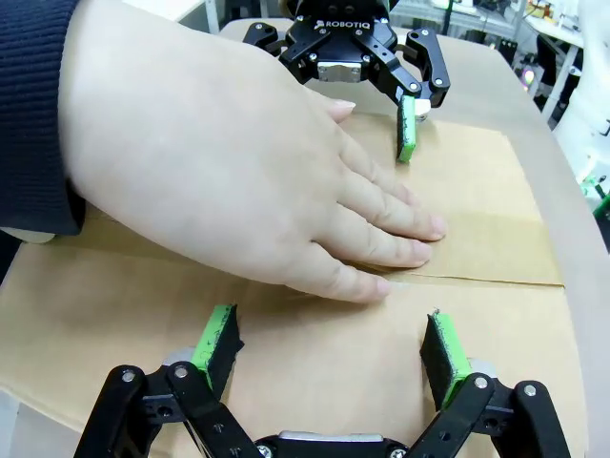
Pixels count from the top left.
1. At what distance from the camera does the surface at [562, 95] appear?
Around 1359 millimeters.
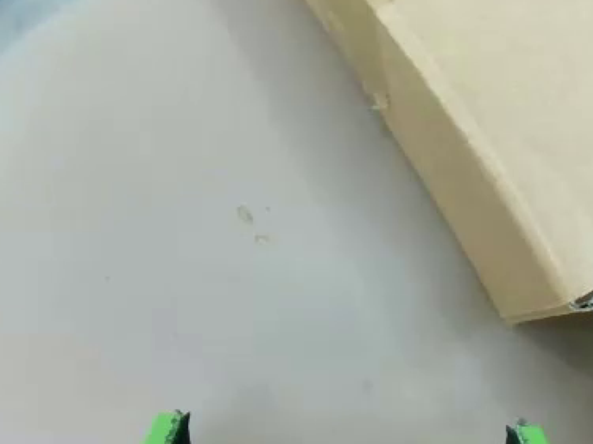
2. At what distance from the camera does the surface at [502, 94] appear?
Around 137 millimeters.
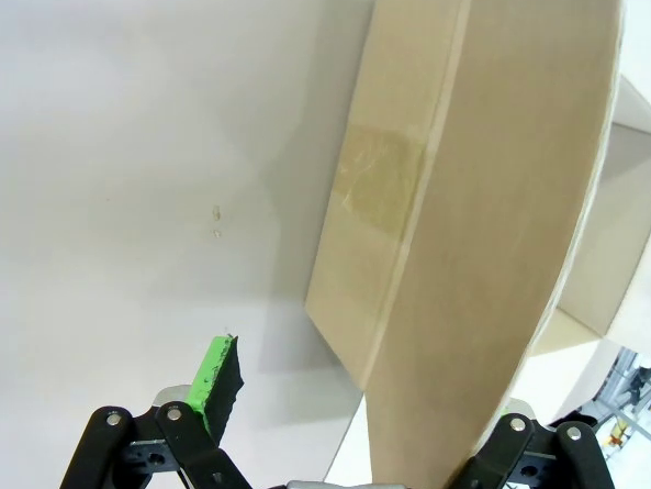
3. At what distance from the camera does the surface at [70, 2] appear?
Around 171 millimeters.
